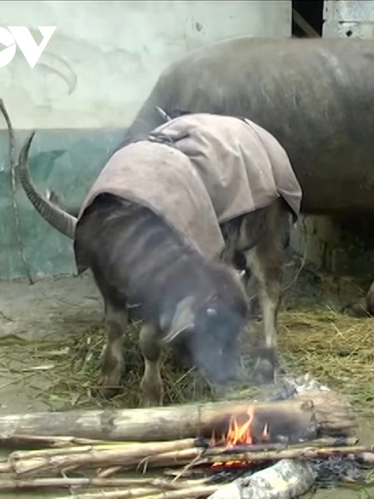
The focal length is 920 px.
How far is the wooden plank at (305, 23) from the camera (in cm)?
813.3
